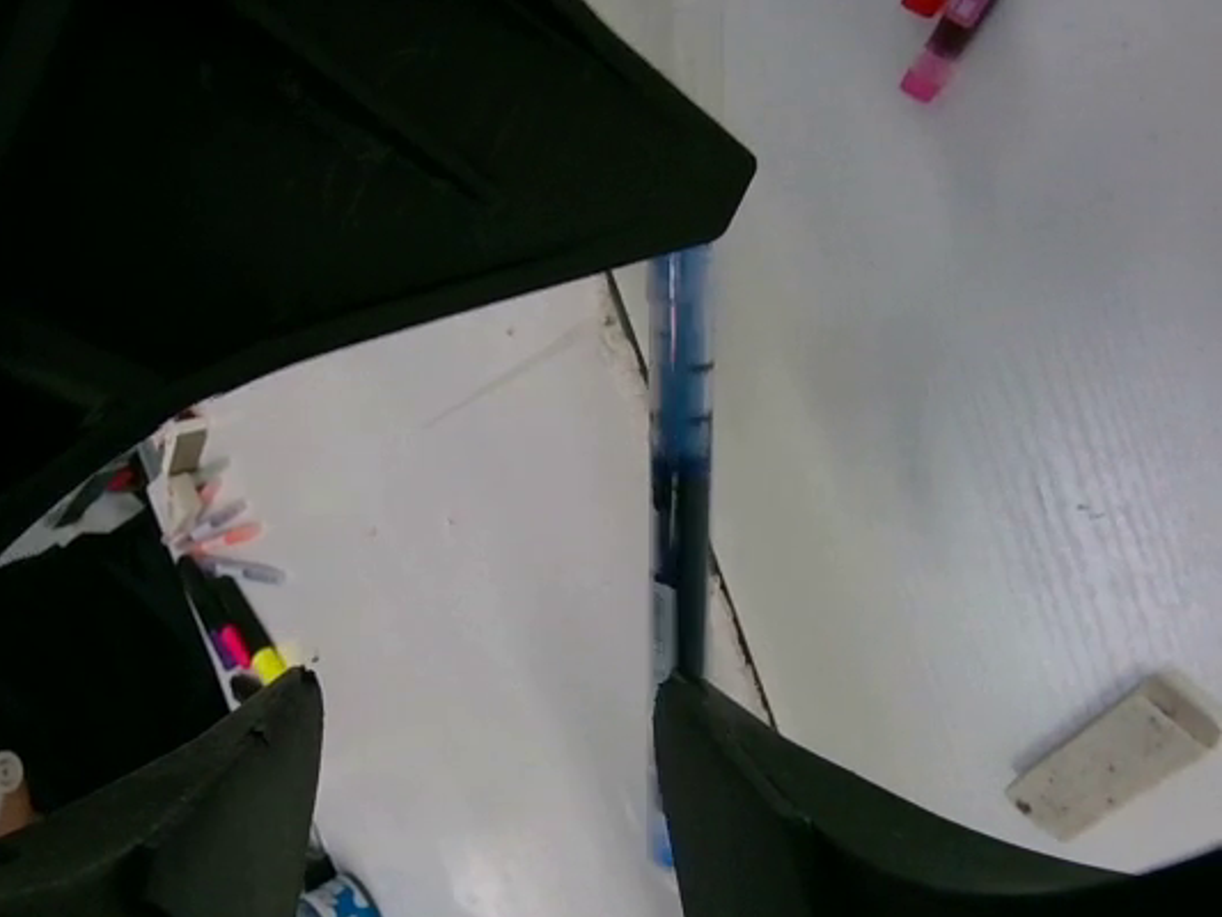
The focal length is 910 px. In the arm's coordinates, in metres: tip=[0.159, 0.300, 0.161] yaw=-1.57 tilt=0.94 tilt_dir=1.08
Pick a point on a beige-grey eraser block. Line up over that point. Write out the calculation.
Beige-grey eraser block: at (1158, 730)
Going straight down, the gripper lands at: (968, 453)
Error right in the picture: about 0.065 m
Error up in the picture: about -0.053 m
Picture right, in the arm's axes = (cos(yaw), sin(yaw)) = (cos(-1.57), sin(-1.57)) = (0.001, -1.000)
Picture up, in the arm's axes = (-sin(yaw), cos(yaw)) = (1.000, 0.001)
Move = error right * picture right + error up * picture up = 0.065 * (0.001, -1.000) + (-0.053) * (1.000, 0.001) = (-0.053, -0.065) m
Goal = tip + move = (0.159, 0.300) + (-0.053, -0.065) = (0.106, 0.235) m
Distance to move = sqrt((-0.053)^2 + (-0.065)^2) = 0.084 m
Lined up before the move (within 0.02 m)? 0.084 >= 0.02, so no
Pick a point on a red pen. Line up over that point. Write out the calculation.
Red pen: at (929, 74)
Going straight down, the gripper lands at: (968, 453)
Error right in the picture: about -0.029 m
Error up in the picture: about 0.094 m
Picture right, in the arm's axes = (cos(yaw), sin(yaw)) = (cos(-1.57), sin(-1.57)) = (0.001, -1.000)
Picture up, in the arm's axes = (-sin(yaw), cos(yaw)) = (1.000, 0.001)
Move = error right * picture right + error up * picture up = -0.029 * (0.001, -1.000) + 0.094 * (1.000, 0.001) = (0.094, 0.029) m
Goal = tip + move = (0.159, 0.300) + (0.094, 0.029) = (0.253, 0.329) m
Distance to move = sqrt(0.094^2 + 0.029^2) = 0.098 m
Lined up before the move (within 0.02 m)? 0.098 >= 0.02, so no
